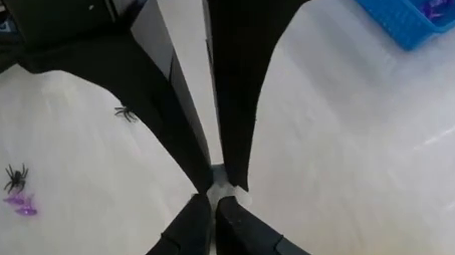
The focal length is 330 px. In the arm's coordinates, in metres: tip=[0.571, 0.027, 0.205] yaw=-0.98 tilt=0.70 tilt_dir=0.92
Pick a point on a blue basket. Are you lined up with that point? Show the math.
Blue basket: pixel (393, 5)
Spot straight below the gripper: (255, 242)
Error right in the image ≈ 0.131 m
Error up in the image ≈ 0.197 m
Image right, in the arm's axes = (cos(yaw), sin(yaw)) = (cos(-0.98), sin(-0.98)) = (0.557, -0.830)
Image up, in the arm's axes = (-sin(yaw), cos(yaw)) = (0.830, 0.557)
Move = error right × image right + error up × image up = 0.131 × (0.557, -0.830) + 0.197 × (0.830, 0.557) = (0.236, 0.001) m
New position = tip + move = (0.571, 0.027) + (0.236, 0.001) = (0.807, 0.028) m
Length of the move = √(0.236² + 0.001²) = 0.236 m
Lined up (within 0.02 m)? 0.236 ≥ 0.02, so no
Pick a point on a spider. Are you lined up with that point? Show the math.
Spider: pixel (18, 176)
Spot straight below the gripper: (255, 242)
Error right in the image ≈ -0.254 m
Error up in the image ≈ 0.072 m
Image right, in the arm's axes = (cos(yaw), sin(yaw)) = (cos(-0.98), sin(-0.98)) = (0.557, -0.830)
Image up, in the arm's axes = (-sin(yaw), cos(yaw)) = (0.830, 0.557)
Move = error right × image right + error up × image up = -0.254 × (0.557, -0.830) + 0.072 × (0.830, 0.557) = (-0.082, 0.251) m
New position = tip + move = (0.571, 0.027) + (-0.082, 0.251) = (0.489, 0.278) m
Length of the move = √((-0.082)² + 0.251²) = 0.264 m
Lined up (within 0.02 m)? 0.264 ≥ 0.02, so no
